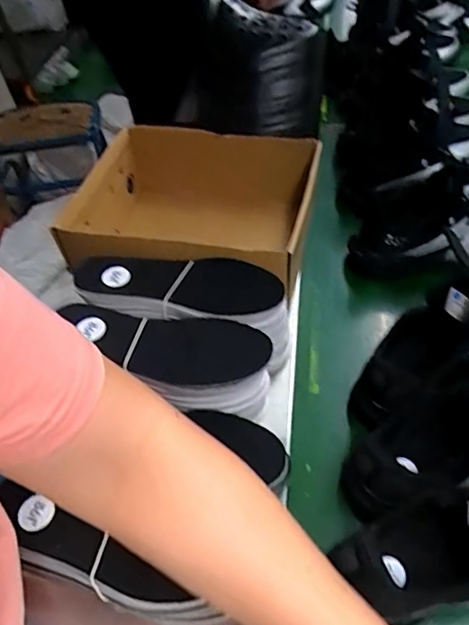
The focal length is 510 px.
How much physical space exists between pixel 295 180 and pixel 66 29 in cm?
233.2

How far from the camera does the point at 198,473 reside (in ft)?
0.904

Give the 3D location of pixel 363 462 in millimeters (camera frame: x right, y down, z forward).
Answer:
(103, 120, 399)

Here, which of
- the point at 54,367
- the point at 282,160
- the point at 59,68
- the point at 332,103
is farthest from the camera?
the point at 59,68

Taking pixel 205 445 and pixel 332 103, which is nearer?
pixel 205 445

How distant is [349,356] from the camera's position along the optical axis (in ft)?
1.820

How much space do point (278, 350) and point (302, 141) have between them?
279 mm

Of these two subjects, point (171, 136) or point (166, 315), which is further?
point (171, 136)

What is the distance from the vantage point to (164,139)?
0.694m

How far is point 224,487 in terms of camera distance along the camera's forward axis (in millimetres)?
276

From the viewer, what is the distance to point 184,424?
0.969 ft

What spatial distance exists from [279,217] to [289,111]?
0.132 metres

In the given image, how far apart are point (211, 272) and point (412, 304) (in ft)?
0.773

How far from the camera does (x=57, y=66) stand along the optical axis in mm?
2443

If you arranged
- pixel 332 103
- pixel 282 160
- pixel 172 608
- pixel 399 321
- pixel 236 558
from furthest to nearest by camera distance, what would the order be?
pixel 332 103 → pixel 282 160 → pixel 399 321 → pixel 172 608 → pixel 236 558

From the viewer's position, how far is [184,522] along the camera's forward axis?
0.891ft

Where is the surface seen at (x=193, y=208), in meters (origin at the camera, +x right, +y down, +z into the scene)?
(-0.059, -0.150, 0.735)

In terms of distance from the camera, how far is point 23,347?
0.232m

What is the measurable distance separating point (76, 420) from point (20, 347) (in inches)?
1.75

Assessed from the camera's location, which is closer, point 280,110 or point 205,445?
point 205,445

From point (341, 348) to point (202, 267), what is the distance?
0.597 feet

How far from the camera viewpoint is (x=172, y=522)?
10.69 inches

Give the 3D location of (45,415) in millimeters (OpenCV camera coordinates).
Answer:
(-86, 47, 234)
